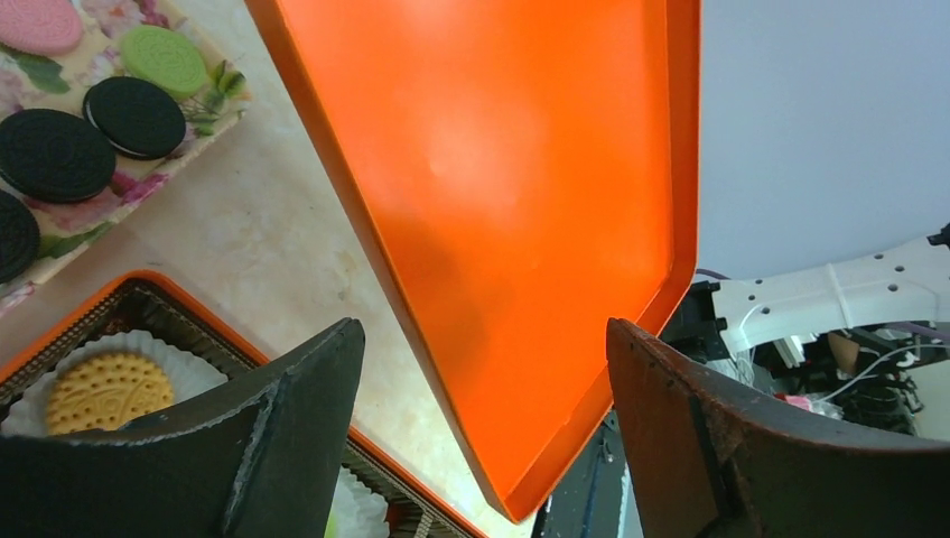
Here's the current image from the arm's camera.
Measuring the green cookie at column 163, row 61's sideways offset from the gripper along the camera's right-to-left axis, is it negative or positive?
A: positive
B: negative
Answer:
A
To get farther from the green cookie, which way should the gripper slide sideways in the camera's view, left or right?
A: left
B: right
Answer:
B
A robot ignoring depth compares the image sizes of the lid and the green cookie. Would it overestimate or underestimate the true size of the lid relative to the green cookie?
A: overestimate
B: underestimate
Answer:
A
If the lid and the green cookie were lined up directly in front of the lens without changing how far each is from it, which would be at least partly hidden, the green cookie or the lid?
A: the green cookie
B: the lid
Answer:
A
